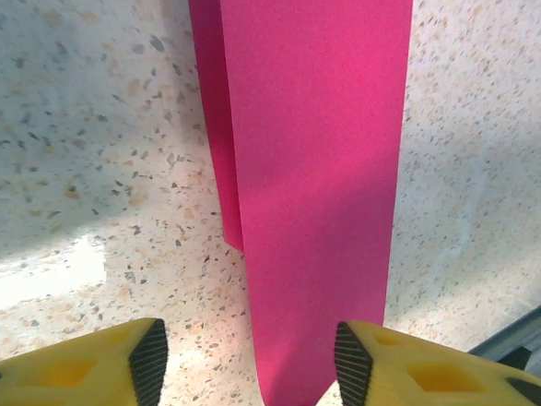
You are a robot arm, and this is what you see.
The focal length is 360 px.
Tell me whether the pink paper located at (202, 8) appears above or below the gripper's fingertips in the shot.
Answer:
The pink paper located at (202, 8) appears above the gripper's fingertips in the shot.
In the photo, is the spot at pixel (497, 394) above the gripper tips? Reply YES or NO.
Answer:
NO.
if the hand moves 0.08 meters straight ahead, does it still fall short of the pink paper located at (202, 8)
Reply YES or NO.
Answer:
NO
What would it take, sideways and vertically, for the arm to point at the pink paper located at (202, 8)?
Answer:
Go 0.015 meters to the left and 0.076 meters up.
